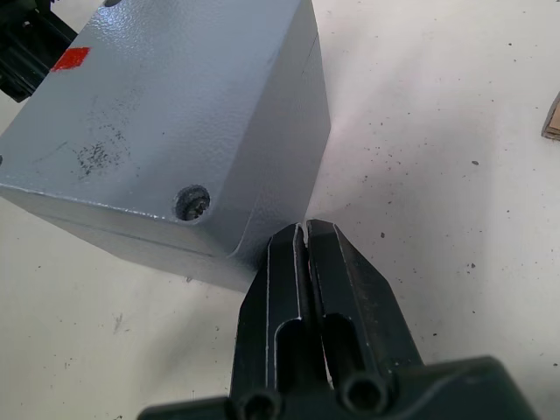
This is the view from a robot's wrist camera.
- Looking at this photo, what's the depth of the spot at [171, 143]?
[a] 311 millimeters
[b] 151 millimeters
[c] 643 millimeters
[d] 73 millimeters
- d
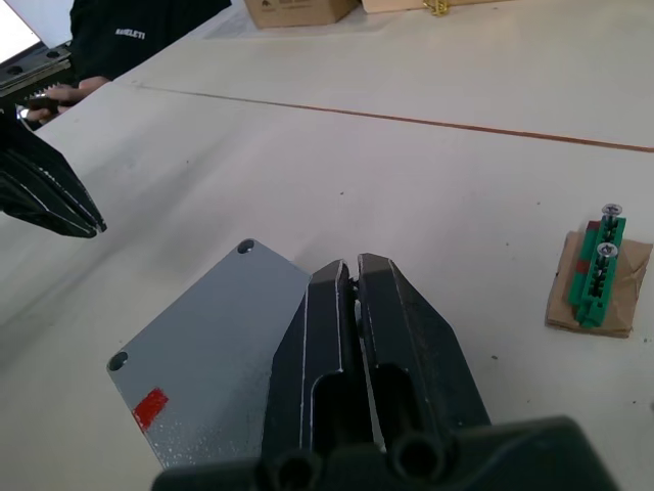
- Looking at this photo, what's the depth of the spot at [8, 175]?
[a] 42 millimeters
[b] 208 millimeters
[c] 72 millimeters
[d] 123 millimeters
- b
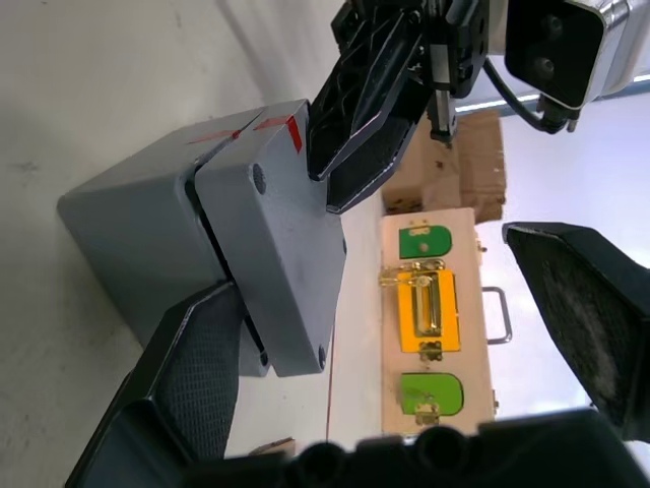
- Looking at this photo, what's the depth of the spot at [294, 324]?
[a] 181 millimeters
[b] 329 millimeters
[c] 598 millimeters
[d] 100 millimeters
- d
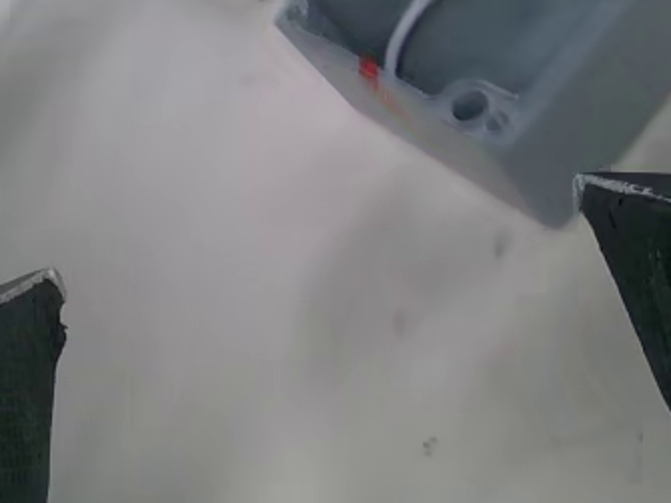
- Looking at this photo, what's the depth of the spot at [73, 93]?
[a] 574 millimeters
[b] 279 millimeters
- b
